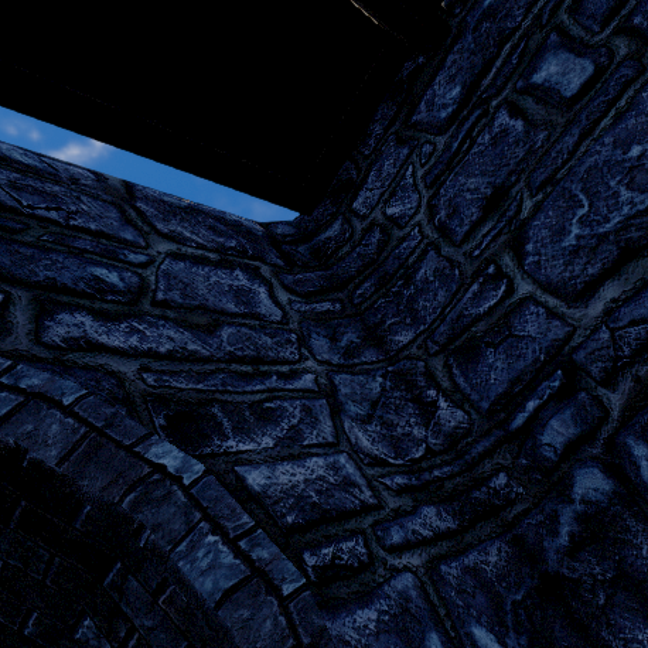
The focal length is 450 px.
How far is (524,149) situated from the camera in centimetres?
251

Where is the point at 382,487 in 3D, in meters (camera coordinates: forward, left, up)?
(2.19, -0.29, -0.78)

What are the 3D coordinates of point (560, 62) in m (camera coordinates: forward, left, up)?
(2.40, -1.35, 1.48)

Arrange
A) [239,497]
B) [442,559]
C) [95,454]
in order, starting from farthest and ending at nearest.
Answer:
[442,559], [239,497], [95,454]

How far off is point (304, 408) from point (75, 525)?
1.11 metres

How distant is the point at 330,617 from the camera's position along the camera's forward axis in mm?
1581

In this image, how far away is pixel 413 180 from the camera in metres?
3.14

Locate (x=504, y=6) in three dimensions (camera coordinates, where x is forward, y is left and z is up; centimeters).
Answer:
(271, -116, 203)

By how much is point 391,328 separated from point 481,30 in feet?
6.78

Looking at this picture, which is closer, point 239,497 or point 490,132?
point 239,497

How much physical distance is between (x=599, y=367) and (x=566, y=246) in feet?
2.12

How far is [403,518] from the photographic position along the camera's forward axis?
210 cm

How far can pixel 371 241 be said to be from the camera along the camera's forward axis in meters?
3.39

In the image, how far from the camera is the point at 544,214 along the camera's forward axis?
239 cm

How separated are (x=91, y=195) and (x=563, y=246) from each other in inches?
107

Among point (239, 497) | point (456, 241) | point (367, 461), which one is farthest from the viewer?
point (456, 241)

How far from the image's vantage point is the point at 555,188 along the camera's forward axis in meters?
2.35

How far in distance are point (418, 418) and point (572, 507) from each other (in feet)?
2.94

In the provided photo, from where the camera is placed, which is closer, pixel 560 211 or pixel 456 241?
pixel 560 211

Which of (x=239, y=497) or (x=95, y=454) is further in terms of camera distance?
(x=239, y=497)

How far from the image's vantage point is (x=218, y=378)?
2.18m

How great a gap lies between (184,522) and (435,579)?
3.65 feet

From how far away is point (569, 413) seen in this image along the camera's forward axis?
86.2 inches
